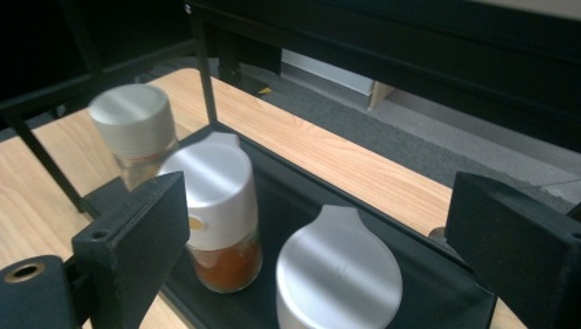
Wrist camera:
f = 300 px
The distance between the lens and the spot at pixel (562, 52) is 165 millimeters.
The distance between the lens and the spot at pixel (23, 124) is 258 millimeters.
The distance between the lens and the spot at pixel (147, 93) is 234 millimeters.
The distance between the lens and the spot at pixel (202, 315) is 253 millimeters.
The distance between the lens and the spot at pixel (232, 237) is 206 millimeters.
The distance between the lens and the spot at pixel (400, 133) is 1569 millimeters.
